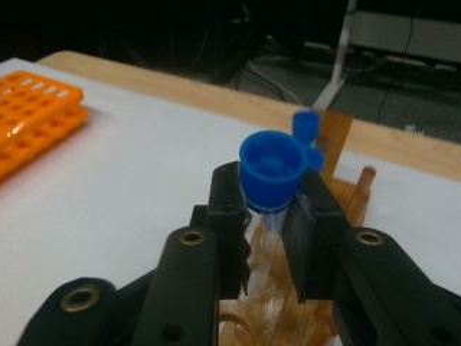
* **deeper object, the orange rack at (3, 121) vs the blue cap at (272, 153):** The orange rack
